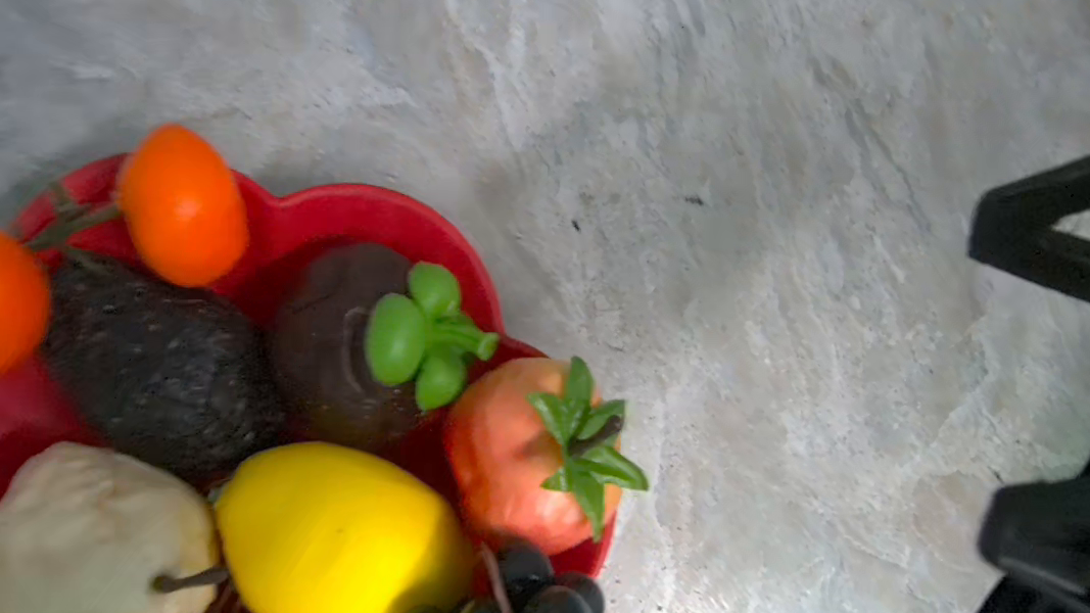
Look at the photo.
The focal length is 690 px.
1. What's the minimum gripper opening that fits around the orange @ x=183, y=208?
Side to side, the width of the orange @ x=183, y=208 is about 1.3 in.
2. Guess how far the yellow lemon @ x=346, y=549 is from the lens.
The yellow lemon @ x=346, y=549 is at a depth of 7.9 in.
